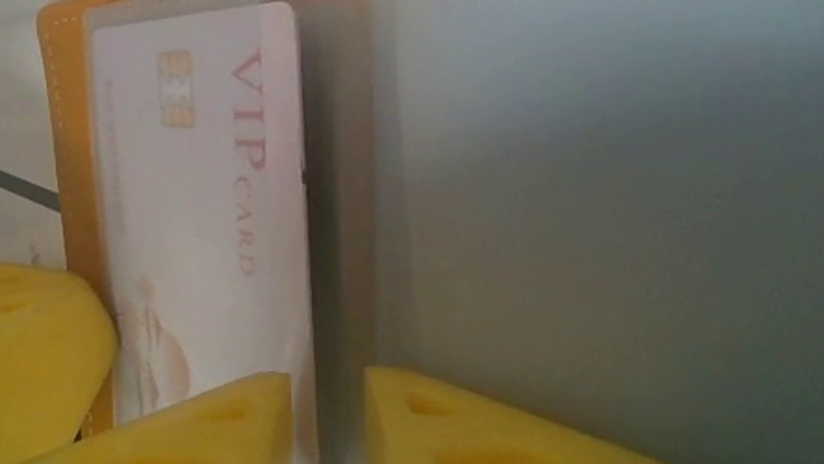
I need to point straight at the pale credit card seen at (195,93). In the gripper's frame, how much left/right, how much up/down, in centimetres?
Go 1.9 cm to the left and 3.2 cm up.
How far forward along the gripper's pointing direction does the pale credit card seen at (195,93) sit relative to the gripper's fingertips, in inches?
1.0 in more.
